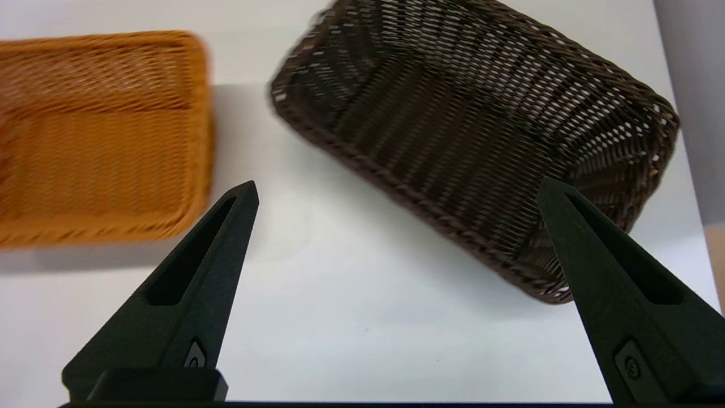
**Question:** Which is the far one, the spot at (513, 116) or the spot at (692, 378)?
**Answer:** spot at (513, 116)

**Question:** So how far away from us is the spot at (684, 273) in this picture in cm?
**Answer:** 34.9

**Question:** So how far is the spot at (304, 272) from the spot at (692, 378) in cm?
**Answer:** 32.6

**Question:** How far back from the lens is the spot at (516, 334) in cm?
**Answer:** 34.4

